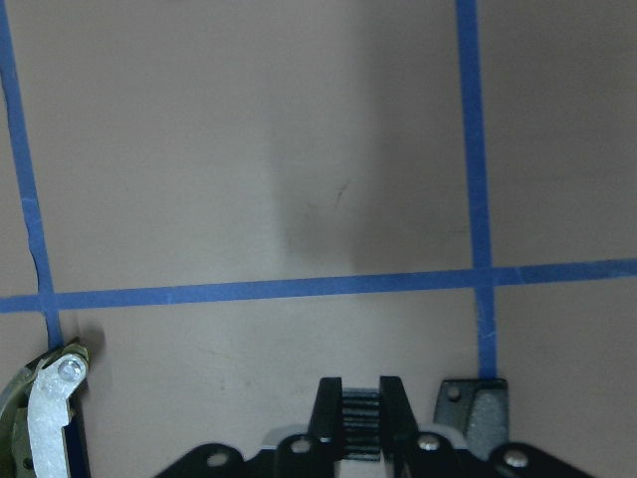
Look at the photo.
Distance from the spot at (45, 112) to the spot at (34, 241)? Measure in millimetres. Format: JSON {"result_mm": 71}
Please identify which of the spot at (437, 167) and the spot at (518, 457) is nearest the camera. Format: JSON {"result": "spot at (518, 457)"}
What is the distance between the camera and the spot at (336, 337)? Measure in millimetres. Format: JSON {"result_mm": 254}
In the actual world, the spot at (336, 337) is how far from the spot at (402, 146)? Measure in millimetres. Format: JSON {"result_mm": 108}
